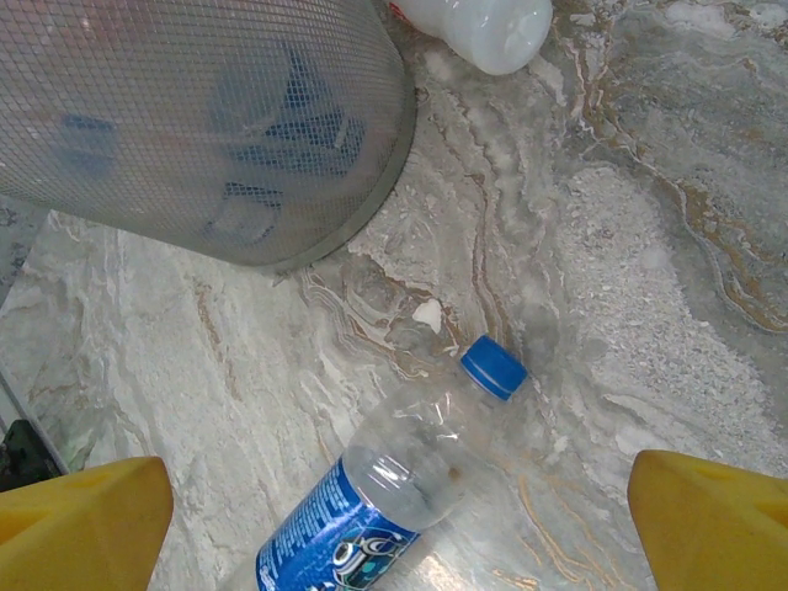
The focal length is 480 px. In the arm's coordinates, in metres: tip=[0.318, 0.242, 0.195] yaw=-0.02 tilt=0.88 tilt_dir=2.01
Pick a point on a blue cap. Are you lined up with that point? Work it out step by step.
Blue cap: at (493, 367)
Spot straight below the gripper: (567, 460)
Offset right in the picture ≈ -0.021 m
Offset up in the picture ≈ 0.044 m
Picture right, in the arm's axes = (cos(yaw), sin(yaw)) = (cos(-0.02), sin(-0.02)) = (1.000, -0.020)
Picture up, in the arm's axes = (-sin(yaw), cos(yaw)) = (0.020, 1.000)
Move = offset right × picture right + offset up × picture up = -0.021 × (1.000, -0.020) + 0.044 × (0.020, 1.000) = (-0.020, 0.044) m
Goal = tip + move = (0.318, 0.242) + (-0.020, 0.044) = (0.298, 0.286) m
Length of the move = √((-0.020)² + 0.044²) = 0.048 m
Lined up (within 0.02 m)? 0.048 ≥ 0.02, so no
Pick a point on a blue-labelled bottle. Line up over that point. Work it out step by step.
Blue-labelled bottle: at (406, 486)
Spot straight below the gripper: (567, 460)
Offset right in the picture ≈ -0.073 m
Offset up in the picture ≈ -0.010 m
Picture right, in the arm's axes = (cos(yaw), sin(yaw)) = (cos(-0.02), sin(-0.02)) = (1.000, -0.020)
Picture up, in the arm's axes = (-sin(yaw), cos(yaw)) = (0.020, 1.000)
Move = offset right × picture right + offset up × picture up = -0.073 × (1.000, -0.020) + (-0.010) × (0.020, 1.000) = (-0.073, -0.009) m
Goal = tip + move = (0.318, 0.242) + (-0.073, -0.009) = (0.245, 0.233) m
Length of the move = √((-0.073)² + (-0.009)²) = 0.074 m
Lined up to begin with (within 0.02 m)? 0.074 ≥ 0.02, so no
